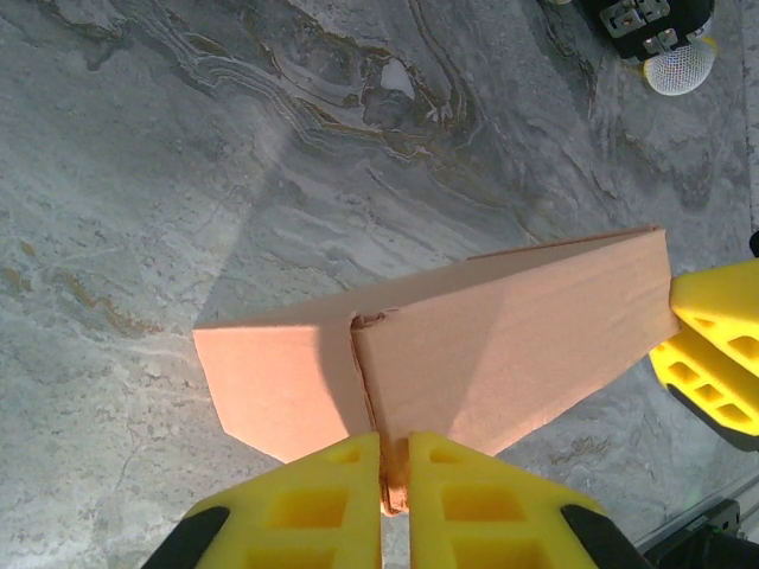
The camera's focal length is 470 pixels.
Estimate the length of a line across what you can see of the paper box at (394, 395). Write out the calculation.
Actual size ≈ 17.0 cm
Edge pixels: (233, 435), (677, 325)
Size in pixels = √((677 - 233)² + (435 - 325)²) = 457 px
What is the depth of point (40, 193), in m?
0.141
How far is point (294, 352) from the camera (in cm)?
11.0
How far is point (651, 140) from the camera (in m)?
0.416
